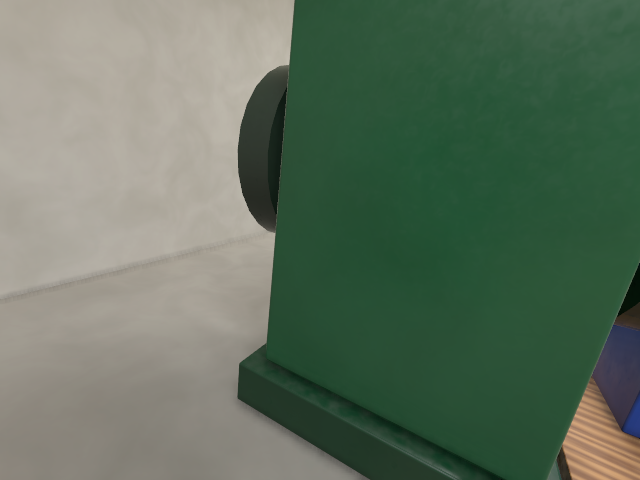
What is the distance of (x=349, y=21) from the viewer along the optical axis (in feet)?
2.715

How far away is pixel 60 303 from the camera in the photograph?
69.64 inches

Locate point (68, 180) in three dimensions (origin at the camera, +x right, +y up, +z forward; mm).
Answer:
(-1595, 377, 1890)

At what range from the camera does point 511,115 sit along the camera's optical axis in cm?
69.1

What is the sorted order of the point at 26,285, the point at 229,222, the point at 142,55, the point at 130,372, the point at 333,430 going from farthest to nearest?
the point at 229,222
the point at 142,55
the point at 26,285
the point at 130,372
the point at 333,430

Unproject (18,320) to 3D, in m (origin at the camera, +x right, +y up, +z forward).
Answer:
(-1.590, -0.424, 1.572)

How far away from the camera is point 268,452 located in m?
1.041

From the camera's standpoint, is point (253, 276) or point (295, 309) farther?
point (253, 276)

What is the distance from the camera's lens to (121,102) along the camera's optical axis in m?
2.051

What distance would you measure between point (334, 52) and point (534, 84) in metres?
0.518

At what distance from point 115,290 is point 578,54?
8.057 feet

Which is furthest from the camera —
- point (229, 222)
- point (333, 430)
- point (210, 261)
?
point (229, 222)

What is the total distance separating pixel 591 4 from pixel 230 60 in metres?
2.817

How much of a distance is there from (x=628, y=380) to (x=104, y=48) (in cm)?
322.7

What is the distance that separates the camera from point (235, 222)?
329.7cm

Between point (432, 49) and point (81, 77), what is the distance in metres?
2.120

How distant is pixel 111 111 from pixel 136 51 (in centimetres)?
46.0

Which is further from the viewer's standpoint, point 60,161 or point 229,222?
point 229,222

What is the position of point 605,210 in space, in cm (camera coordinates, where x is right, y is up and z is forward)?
(61.5, 6.4, 64.2)

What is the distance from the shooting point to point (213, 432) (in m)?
1.089

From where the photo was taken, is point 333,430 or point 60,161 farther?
point 60,161

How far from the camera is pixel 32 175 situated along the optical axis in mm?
1735

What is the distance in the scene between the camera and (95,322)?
5.357 ft
